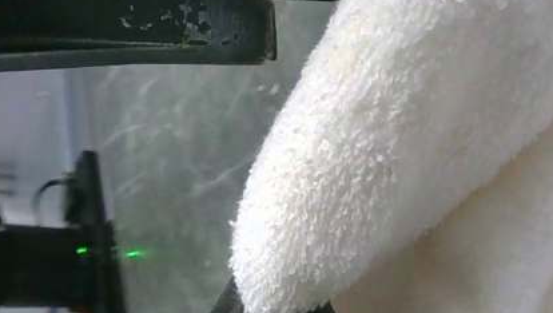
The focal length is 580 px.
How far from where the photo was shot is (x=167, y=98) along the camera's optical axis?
15.72 inches

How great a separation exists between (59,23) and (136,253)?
293mm

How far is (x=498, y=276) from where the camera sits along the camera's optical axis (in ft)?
0.531

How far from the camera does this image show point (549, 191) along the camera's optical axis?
154mm

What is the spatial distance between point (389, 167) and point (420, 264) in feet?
0.293

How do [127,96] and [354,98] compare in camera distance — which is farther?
[127,96]

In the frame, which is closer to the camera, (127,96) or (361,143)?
(361,143)

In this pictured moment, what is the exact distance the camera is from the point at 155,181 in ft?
1.295

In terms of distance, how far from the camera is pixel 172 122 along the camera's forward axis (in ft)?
1.265

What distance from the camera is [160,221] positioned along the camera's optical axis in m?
0.380

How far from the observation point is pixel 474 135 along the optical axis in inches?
4.80

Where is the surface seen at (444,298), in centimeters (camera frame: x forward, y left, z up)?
(17.8, -5.3, -4.5)

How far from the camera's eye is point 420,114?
0.355 ft

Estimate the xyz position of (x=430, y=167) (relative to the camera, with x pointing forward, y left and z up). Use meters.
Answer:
(0.116, -0.031, -0.002)

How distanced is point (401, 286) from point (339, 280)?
0.091 meters

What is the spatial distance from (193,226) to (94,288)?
0.461ft

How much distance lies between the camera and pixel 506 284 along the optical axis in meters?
0.160

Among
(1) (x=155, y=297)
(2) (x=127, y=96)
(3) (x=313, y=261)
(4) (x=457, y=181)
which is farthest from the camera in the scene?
(2) (x=127, y=96)

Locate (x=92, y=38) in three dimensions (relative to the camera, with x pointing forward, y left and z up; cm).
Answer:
(13.2, 4.0, 2.5)

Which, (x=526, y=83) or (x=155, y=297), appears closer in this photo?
(x=526, y=83)

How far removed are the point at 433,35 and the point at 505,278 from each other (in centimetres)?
8.7

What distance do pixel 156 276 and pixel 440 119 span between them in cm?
29.6

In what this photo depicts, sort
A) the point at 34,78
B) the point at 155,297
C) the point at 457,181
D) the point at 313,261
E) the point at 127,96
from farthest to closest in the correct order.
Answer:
the point at 34,78 → the point at 127,96 → the point at 155,297 → the point at 457,181 → the point at 313,261
